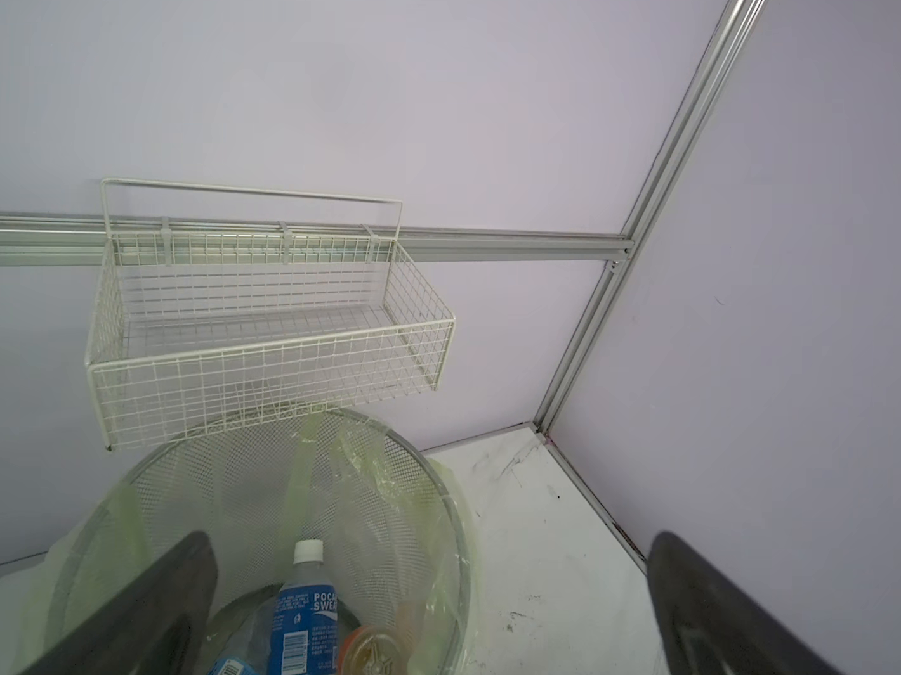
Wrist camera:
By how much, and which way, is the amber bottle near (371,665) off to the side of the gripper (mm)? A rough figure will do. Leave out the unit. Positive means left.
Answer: 59
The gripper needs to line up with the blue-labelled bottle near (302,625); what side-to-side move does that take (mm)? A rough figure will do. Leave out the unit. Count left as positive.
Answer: 124
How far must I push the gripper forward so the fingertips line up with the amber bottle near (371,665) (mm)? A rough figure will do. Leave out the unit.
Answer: 169
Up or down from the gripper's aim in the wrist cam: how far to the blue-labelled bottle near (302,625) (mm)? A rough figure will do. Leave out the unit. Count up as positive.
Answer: -345
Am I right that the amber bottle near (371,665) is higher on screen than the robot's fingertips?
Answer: no
